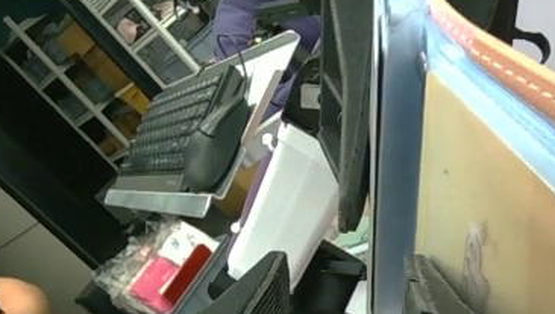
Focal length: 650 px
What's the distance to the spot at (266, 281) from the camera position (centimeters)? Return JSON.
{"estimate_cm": 12.2}

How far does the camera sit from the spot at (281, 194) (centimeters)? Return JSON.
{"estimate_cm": 43.2}

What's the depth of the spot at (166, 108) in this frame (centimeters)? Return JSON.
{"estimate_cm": 85.3}

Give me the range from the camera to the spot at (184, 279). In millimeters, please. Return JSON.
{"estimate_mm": 3651}

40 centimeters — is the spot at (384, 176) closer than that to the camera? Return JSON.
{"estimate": true}

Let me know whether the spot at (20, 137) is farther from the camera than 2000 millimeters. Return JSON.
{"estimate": true}

